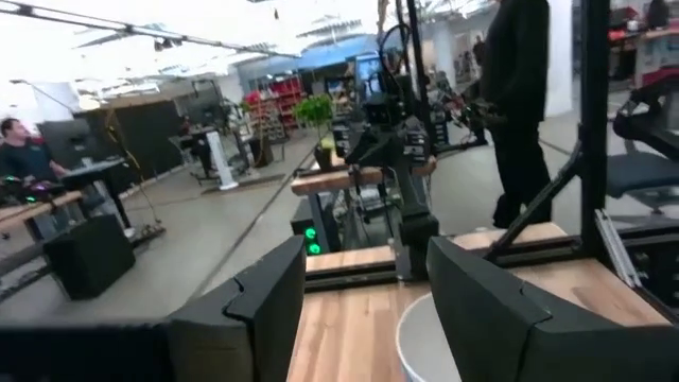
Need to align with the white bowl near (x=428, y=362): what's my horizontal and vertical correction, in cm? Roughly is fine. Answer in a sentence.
9 centimeters to the right and 27 centimeters down should do it.
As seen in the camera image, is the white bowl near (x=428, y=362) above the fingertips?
No.
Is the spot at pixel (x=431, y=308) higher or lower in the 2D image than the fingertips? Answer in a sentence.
In the 2D image, the spot at pixel (x=431, y=308) appears lower than the fingertips.
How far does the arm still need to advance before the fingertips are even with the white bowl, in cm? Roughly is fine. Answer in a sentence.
I'd say 22 centimeters.
